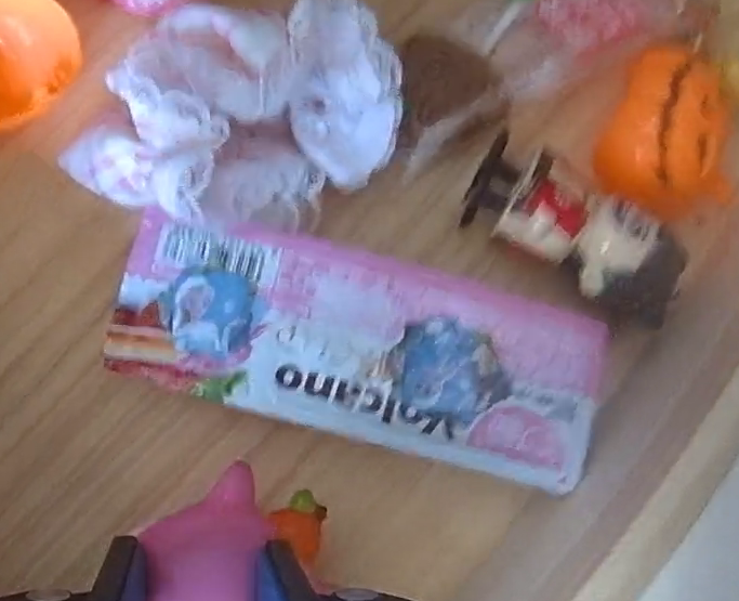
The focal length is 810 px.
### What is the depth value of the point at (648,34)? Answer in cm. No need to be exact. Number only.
27

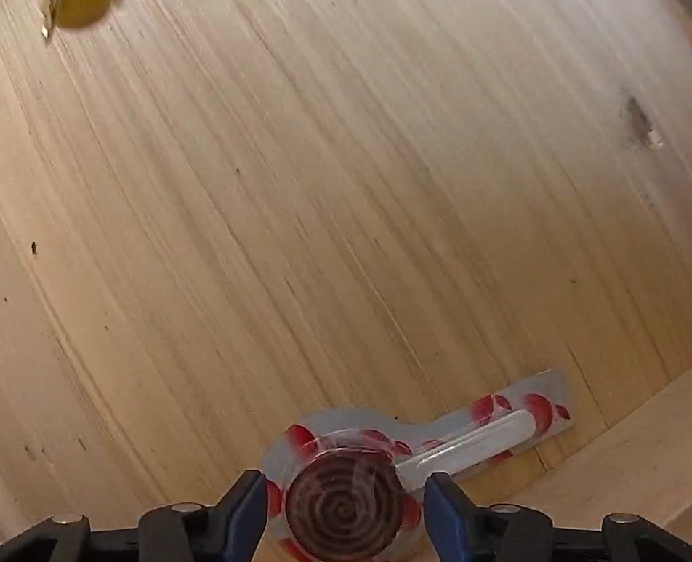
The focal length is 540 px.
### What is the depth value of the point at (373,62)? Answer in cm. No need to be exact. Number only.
18

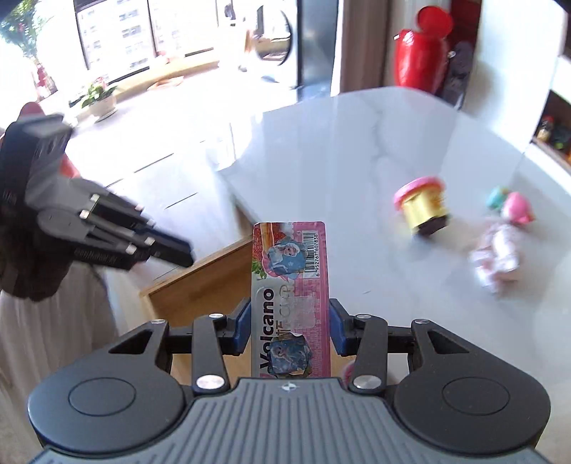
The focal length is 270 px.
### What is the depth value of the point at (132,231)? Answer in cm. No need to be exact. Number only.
20

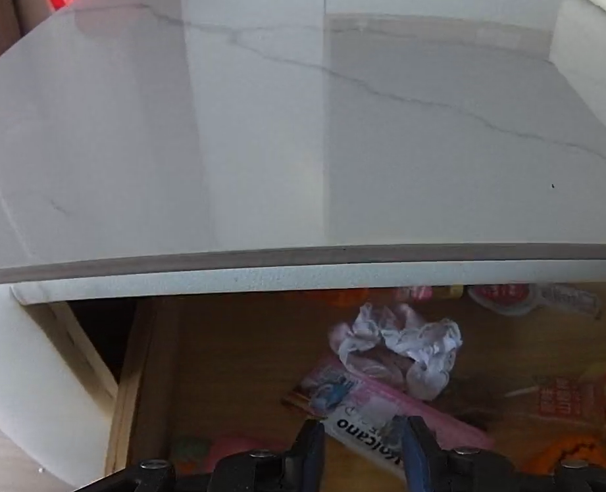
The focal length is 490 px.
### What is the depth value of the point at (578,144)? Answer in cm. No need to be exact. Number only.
20

